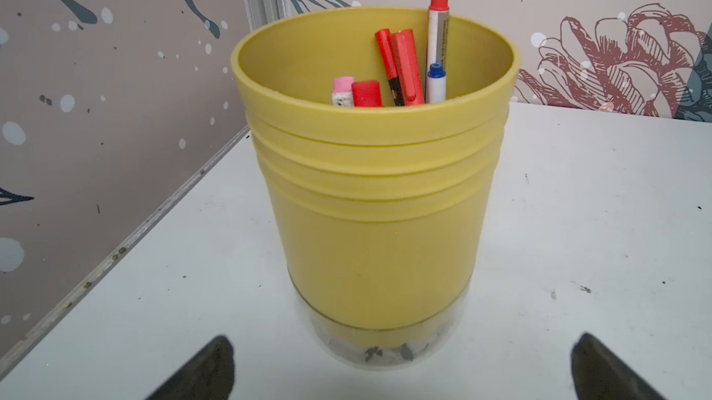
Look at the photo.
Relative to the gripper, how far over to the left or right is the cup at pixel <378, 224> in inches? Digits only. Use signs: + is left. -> +0.3
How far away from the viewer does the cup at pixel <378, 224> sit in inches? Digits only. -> 5.0
